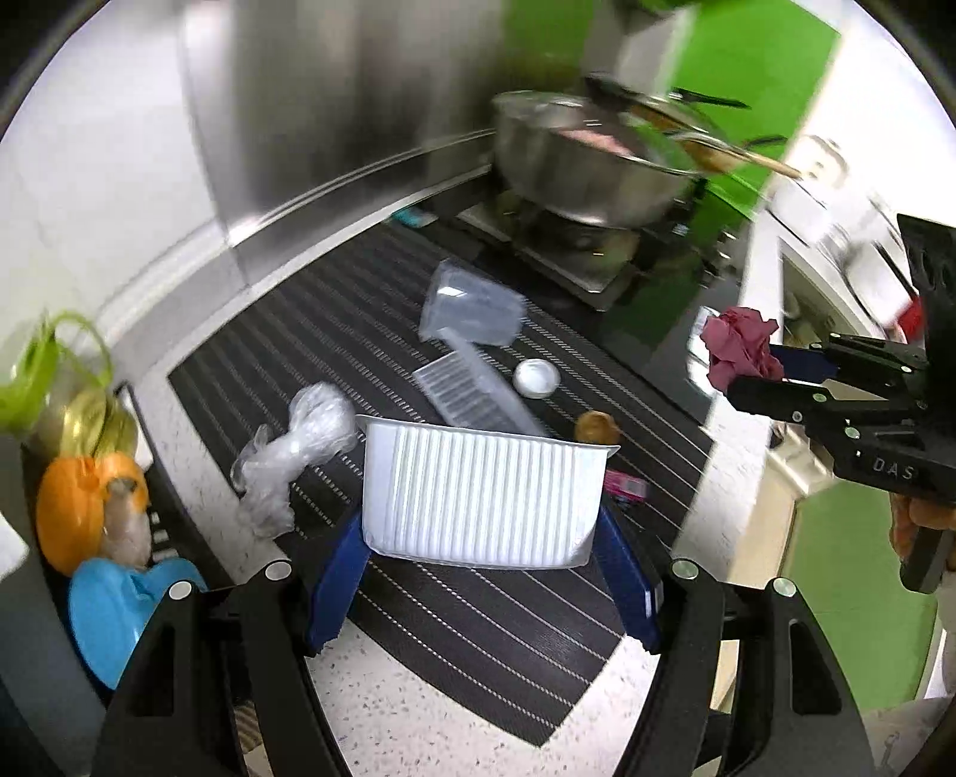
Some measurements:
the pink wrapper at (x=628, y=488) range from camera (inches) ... 10
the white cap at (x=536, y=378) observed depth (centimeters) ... 29
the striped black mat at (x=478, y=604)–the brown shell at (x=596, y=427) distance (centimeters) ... 16
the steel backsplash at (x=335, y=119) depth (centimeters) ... 27
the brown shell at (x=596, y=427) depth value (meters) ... 0.28
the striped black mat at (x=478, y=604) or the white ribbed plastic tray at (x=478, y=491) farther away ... striped black mat
